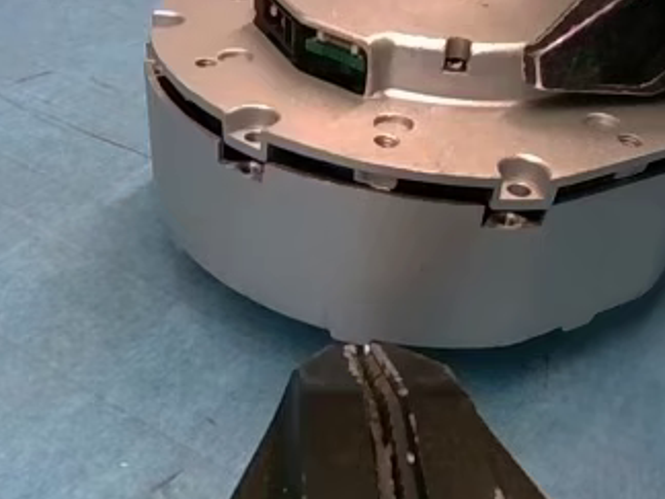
(1) For the motor housing at (425, 233) and the spot at (339, 430), how much farther from the camera is the first?
Solution: I'd say 0.029 m.
(2) Please tell me the depth of the spot at (181, 48) as seen from the camera.
Solution: It's roughly 0.125 m from the lens.
(3) Checking: how far is the spot at (427, 399) from my camera right now?
Solution: Its depth is about 0.083 m.
(4) How long would a straight line from the motor housing at (425, 233) to the spot at (588, 25) be?
Solution: Somewhere around 0.035 m.
